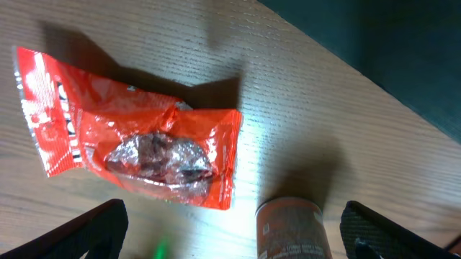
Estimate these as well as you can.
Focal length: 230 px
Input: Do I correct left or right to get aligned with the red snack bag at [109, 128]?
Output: left
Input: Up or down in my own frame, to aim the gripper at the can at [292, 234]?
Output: down
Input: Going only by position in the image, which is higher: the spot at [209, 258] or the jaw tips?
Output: the jaw tips
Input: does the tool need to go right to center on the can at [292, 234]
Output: yes
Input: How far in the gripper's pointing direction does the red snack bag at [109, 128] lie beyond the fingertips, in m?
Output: about 0.066 m
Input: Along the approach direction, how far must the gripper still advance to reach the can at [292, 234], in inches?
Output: about 2.5 in
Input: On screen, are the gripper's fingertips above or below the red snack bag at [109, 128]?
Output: below
